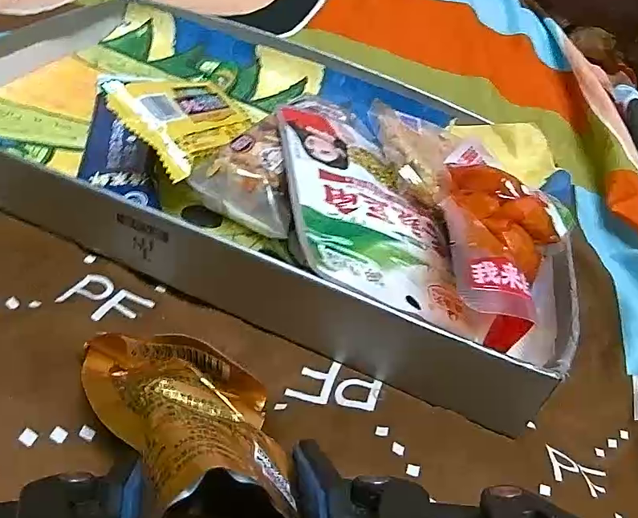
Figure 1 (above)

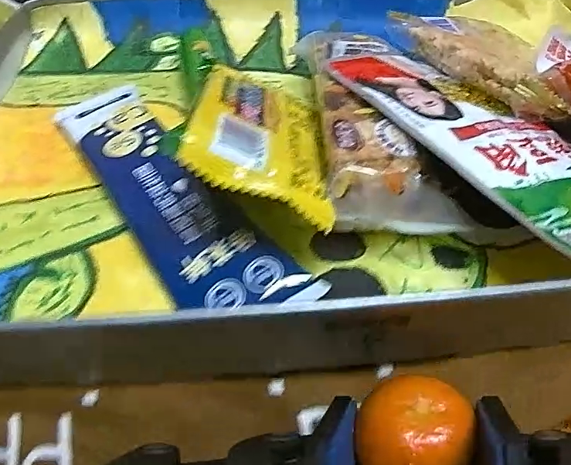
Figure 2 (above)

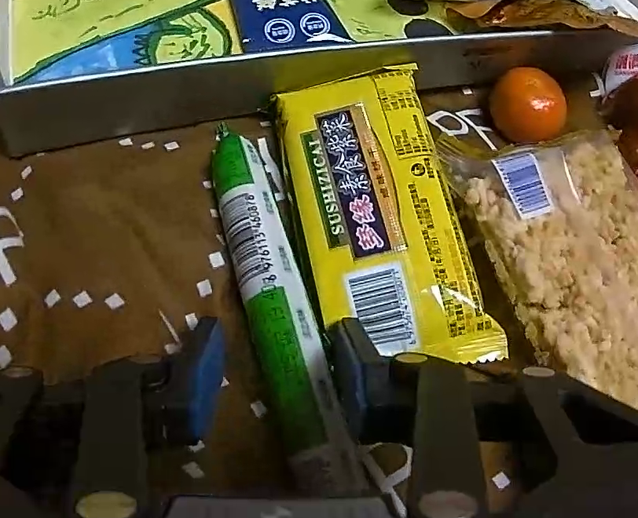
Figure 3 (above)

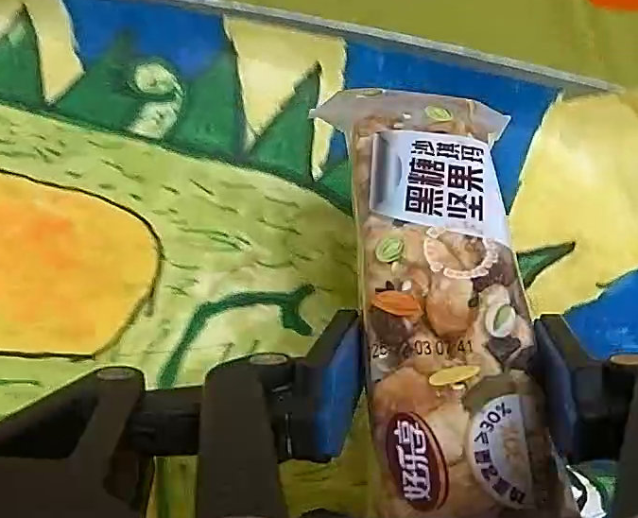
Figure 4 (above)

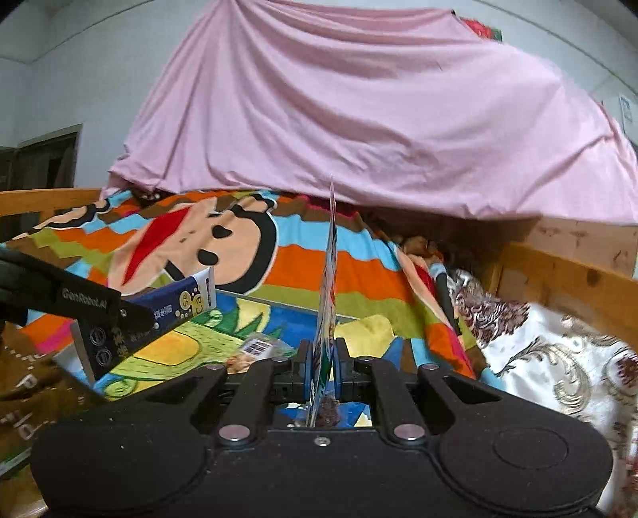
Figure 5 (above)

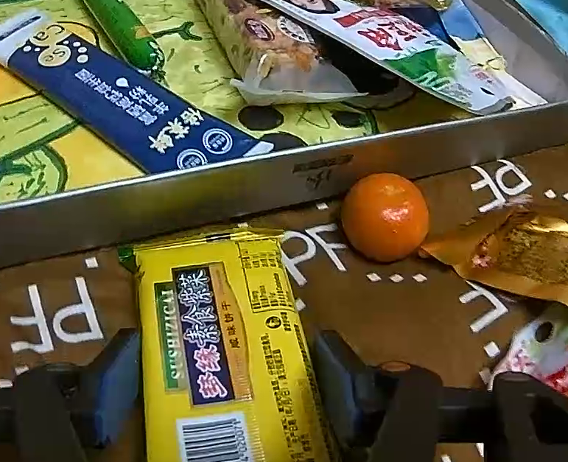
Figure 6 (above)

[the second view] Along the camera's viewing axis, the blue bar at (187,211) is 21.2 centimeters out.
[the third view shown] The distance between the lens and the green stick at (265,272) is 15.9 centimeters.
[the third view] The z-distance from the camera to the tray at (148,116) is 18.3 centimeters.
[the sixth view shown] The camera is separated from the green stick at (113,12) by 25.7 centimeters.
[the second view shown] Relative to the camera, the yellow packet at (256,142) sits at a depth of 18.4 centimeters.
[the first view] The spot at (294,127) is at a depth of 30.6 centimeters.
